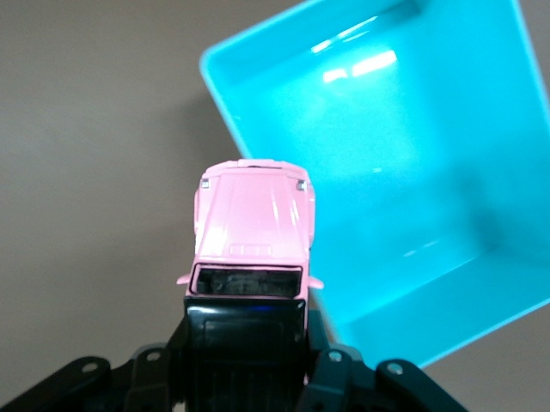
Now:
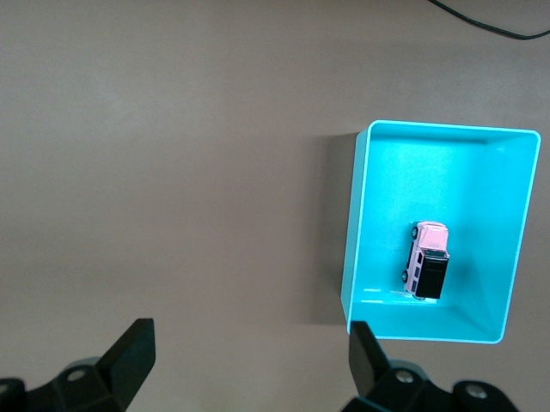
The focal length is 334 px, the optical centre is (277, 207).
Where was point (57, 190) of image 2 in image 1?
out of view
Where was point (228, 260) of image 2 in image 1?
[63, 326]
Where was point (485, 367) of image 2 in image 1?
[490, 375]
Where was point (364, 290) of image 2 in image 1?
hidden
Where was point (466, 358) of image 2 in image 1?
[460, 370]
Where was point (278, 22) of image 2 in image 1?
out of view
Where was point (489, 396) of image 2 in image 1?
on the gripper
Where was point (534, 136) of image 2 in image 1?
out of view
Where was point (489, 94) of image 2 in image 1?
out of view
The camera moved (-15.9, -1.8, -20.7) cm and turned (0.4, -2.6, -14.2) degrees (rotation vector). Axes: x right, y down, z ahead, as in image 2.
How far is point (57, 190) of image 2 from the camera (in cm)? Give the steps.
In image 1: out of view, so can't triangulate
Estimated depth ≈ 56.0 cm
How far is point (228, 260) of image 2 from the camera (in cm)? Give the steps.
In image 1: (63, 326)
Lens distortion: small
Corrected for the turn = (63, 326) rotated by (-0.4, 2.6, 14.2) degrees = (61, 272)
Disparity in x = 61 - 228 = -167 px
Pixels from centre = 61 - 277 = -216 px
Depth = (focal length · move right - pixels from centre · move ahead) / disparity = (334 · (-15.9) - (-216) · (-20.7)) / (-167) = (-5310.6 - 4471.2) / (-167) = -9781.8 / (-167) = 58.6 cm
